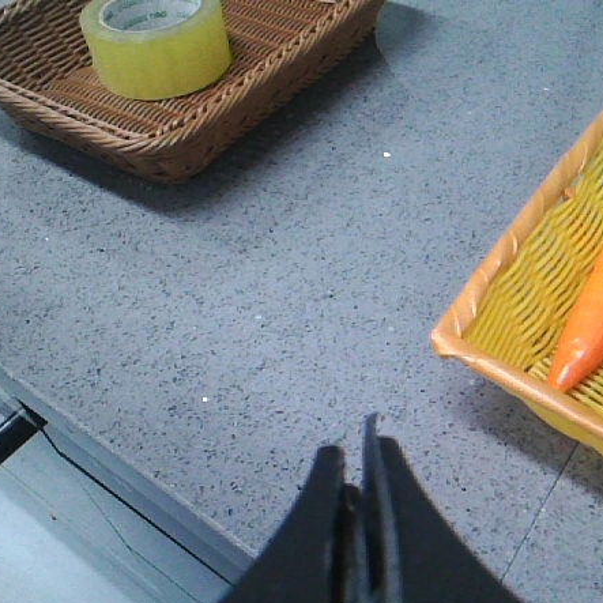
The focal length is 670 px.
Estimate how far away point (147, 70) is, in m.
0.515
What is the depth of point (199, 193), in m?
0.482
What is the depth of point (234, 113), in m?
0.459
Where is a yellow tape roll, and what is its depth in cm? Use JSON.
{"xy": [155, 48], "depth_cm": 50.4}
